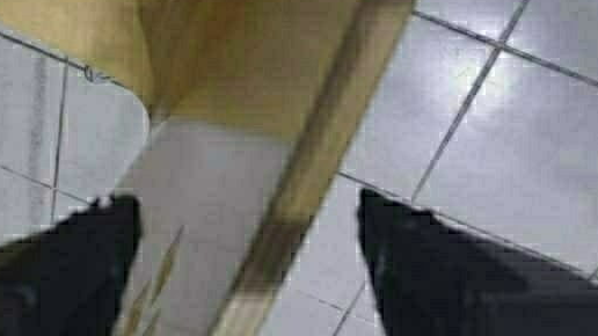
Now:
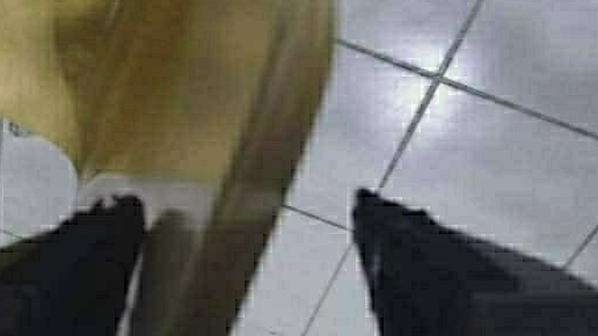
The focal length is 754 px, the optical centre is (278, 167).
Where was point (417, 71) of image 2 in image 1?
[478, 38]
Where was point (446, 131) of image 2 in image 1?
[505, 102]
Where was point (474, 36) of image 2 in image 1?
[539, 0]
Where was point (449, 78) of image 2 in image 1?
[511, 45]
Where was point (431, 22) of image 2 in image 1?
out of view
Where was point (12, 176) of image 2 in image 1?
[73, 139]
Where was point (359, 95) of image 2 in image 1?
[419, 63]
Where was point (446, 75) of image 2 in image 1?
[509, 42]
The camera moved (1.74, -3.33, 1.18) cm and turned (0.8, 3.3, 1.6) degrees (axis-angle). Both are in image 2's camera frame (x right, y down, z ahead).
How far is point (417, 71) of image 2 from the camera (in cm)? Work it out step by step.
In image 1: (478, 38)
Lens distortion: small
With the camera's turn undone = (478, 38) rotated by (-0.8, -3.3, -1.6) degrees = (428, 46)
Disparity in y = 46 − 71 = -25 px
Pixels from centre = 46 − 167 = -121 px
Depth = (focal length × move down − pixels from centre × move ahead) ÷ disparity = (754 × (-3.33) − (-121) × 1.18) ÷ (-25) = (-2510.82 − (-142.78)) ÷ (-25) = -2368.04 ÷ (-25) = 94.7 cm
